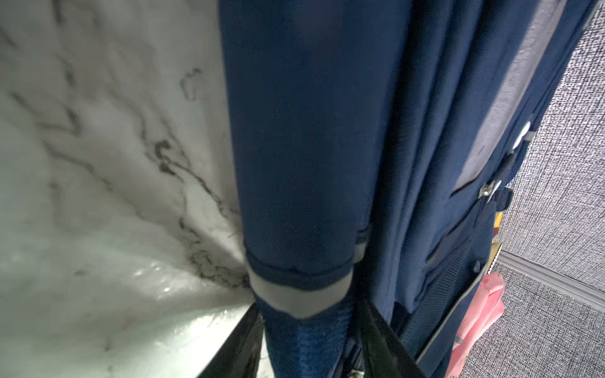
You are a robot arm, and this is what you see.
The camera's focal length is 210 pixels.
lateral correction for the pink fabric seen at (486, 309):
Right.
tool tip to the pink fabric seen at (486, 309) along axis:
16 cm.
